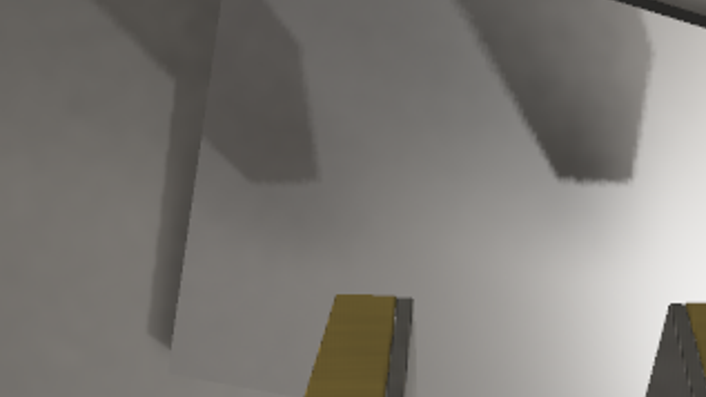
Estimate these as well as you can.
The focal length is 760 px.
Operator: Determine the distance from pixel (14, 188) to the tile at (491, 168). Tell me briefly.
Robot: The distance from pixel (14, 188) to the tile at (491, 168) is 7.7 cm.
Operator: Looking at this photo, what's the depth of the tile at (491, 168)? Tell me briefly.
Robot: The tile at (491, 168) is at a depth of 11.3 cm.
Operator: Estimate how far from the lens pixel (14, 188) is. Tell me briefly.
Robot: The camera sees pixel (14, 188) at a depth of 13.3 cm.
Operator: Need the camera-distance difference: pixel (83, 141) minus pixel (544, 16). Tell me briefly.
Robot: The camera's distance to pixel (83, 141) is greater than its distance to pixel (544, 16) by 2.9 cm.
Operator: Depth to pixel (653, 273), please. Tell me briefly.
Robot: In camera coordinates, pixel (653, 273) has a depth of 12.3 cm.
